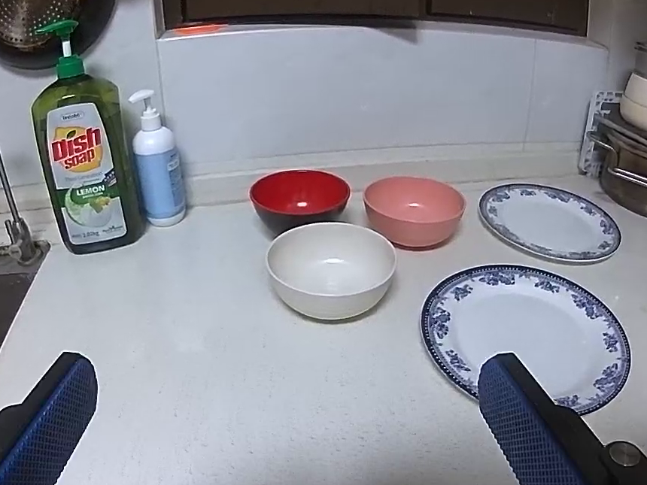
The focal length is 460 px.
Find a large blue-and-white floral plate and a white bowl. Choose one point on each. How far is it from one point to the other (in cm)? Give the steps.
Large blue-and-white floral plate: pixel (482, 312), depth ≈ 41.8 cm
White bowl: pixel (332, 271), depth ≈ 48.1 cm
Gap across the image ≈ 14.9 cm
Depth gap = 48.1 - 41.8 = 6.3 cm
Distance = sqrt(gap across the image^2 + depth gap^2) = sqrt(14.9^2 + 6.3^2) = 16.2 cm
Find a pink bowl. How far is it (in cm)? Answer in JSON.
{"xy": [415, 200], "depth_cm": 57.8}
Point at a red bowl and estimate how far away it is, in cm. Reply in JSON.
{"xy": [294, 197], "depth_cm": 58.1}
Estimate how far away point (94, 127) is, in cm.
47.4
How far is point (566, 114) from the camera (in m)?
0.672
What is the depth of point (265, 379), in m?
0.364
